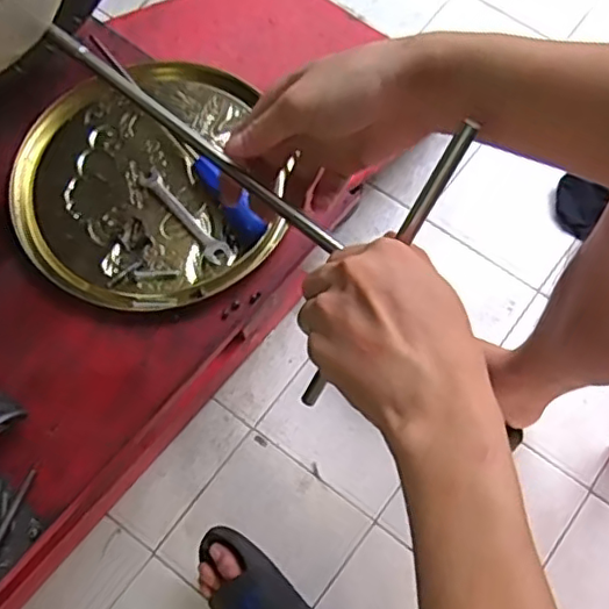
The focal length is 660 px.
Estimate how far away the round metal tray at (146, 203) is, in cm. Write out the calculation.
Opposite edges: (10, 224), (287, 225)
Actual size ≈ 25.9 cm
Apparent size = √((287 − 10)² + (225 − 224)²) = 277 px
Distance from the camera = focal length × actual size ÷ apparent size = 660 × 25.9 ÷ 277 = 61.7 cm
